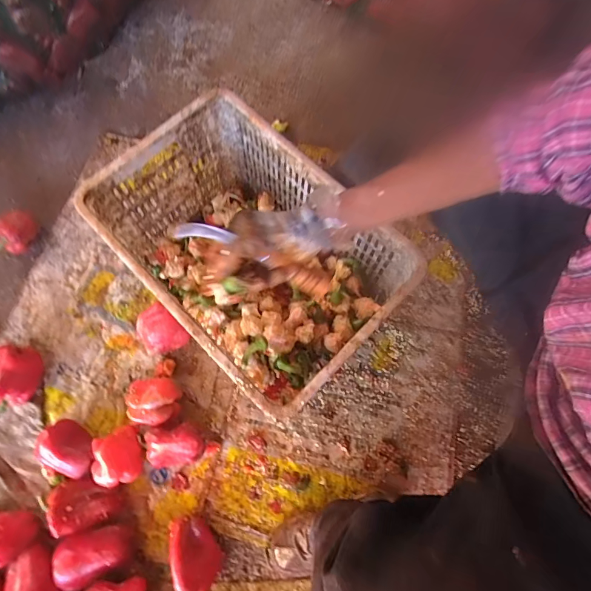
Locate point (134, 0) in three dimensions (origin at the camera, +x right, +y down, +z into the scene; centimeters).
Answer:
(-52.5, -96.1, 120.9)

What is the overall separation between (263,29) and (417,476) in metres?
1.33

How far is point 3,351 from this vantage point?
29.44 inches

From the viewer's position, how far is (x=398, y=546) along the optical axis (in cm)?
32.5

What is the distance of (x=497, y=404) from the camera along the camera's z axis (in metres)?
0.82

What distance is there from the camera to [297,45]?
1.14 m

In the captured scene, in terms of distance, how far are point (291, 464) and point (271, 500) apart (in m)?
0.08

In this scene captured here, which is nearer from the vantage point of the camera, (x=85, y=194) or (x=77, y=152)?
(x=85, y=194)

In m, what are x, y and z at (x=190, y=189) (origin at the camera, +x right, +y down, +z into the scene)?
(-0.237, -0.238, 0.834)

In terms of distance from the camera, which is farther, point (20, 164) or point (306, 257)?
point (20, 164)

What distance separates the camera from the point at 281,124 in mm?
1002

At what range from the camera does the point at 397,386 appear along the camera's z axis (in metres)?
0.82

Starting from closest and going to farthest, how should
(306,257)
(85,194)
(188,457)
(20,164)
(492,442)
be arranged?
(306,257) → (85,194) → (188,457) → (492,442) → (20,164)

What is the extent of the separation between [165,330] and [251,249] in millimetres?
474

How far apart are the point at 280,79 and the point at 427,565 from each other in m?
1.19

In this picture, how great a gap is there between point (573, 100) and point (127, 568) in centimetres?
93.5

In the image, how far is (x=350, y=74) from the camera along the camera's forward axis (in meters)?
1.18

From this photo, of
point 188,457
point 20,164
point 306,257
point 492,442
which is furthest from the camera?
point 20,164

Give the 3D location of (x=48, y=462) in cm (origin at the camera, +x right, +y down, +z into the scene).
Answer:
(-47.4, 32.0, 70.3)

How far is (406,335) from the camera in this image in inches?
34.02

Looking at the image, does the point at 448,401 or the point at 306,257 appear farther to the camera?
the point at 448,401

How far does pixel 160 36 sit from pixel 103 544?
1376mm

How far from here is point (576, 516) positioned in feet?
1.15
